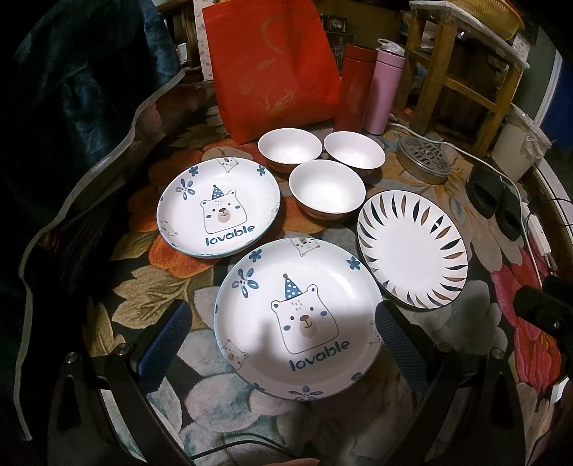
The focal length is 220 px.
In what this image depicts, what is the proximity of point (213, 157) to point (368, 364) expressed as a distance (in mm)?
437

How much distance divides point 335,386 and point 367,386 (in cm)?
5.8

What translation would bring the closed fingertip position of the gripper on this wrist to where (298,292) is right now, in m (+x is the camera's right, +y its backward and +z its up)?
(0.016, -0.135, -0.030)

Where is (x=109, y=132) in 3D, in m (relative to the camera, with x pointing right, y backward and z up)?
(-0.228, -0.192, 0.139)

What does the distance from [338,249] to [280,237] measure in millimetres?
89

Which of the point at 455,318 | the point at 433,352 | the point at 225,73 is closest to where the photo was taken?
the point at 433,352

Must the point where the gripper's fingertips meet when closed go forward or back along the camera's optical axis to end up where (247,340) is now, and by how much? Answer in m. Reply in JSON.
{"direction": "forward", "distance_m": 0.099}

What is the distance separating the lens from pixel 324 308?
255mm

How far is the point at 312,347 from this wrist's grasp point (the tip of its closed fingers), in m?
0.136

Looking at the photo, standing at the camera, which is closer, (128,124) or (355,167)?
(128,124)

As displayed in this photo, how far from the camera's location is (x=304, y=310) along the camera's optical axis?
0.832 ft

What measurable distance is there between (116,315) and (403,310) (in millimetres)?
409

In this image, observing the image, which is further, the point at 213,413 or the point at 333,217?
the point at 333,217

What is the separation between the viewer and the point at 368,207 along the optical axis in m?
0.319

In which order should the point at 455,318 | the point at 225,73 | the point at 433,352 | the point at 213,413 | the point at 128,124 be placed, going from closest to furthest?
the point at 433,352 < the point at 213,413 < the point at 128,124 < the point at 455,318 < the point at 225,73

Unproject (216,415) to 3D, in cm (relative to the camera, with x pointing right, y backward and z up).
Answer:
(-8.1, -18.6, -20.3)

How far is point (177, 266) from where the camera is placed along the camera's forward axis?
0.287 metres

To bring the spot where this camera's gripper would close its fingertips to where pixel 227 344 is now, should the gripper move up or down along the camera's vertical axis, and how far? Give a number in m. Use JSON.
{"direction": "down", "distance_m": 0.077}

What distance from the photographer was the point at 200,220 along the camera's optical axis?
318mm

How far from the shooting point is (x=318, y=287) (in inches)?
10.57

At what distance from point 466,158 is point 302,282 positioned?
0.658 meters

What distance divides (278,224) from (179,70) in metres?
0.315

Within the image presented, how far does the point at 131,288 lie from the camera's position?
263 millimetres

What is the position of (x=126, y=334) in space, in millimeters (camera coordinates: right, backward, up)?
(-221, -226, -132)

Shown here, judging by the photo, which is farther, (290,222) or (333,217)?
(290,222)

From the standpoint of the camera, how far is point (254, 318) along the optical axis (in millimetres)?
245

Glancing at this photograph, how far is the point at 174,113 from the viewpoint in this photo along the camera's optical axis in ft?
1.779
